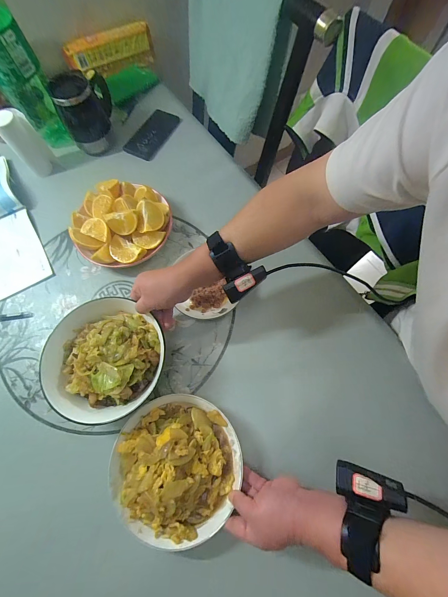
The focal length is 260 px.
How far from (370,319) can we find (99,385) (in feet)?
1.592

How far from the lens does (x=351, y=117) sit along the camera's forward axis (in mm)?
513

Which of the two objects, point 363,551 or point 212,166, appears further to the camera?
point 212,166

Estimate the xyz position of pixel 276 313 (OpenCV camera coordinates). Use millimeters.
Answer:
(103, 29, 504)

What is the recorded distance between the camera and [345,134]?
21.10 inches

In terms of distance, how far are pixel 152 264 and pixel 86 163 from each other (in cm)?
32.3

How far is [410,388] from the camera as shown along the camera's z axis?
43.4 centimetres

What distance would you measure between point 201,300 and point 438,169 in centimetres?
37.7

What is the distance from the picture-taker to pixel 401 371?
1.460 ft

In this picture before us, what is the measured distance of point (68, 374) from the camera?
1.371 feet

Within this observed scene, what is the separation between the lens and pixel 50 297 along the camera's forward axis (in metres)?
0.514

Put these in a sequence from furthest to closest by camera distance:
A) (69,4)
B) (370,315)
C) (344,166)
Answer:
(69,4) → (370,315) → (344,166)

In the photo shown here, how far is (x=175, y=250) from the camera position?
21.54 inches

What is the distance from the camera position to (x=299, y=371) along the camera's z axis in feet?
1.537

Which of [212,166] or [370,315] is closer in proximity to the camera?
[370,315]

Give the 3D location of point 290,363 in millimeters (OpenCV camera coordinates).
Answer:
(123, 120, 473)

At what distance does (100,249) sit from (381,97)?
605mm

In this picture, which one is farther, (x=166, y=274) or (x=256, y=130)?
(x=256, y=130)

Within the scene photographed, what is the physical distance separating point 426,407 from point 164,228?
1.839 ft

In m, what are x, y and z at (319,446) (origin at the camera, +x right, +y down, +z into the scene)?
(0.157, 0.242, 0.421)

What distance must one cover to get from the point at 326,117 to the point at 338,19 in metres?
0.139

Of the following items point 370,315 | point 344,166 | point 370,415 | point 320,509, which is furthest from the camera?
point 370,315

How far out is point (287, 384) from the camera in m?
0.463
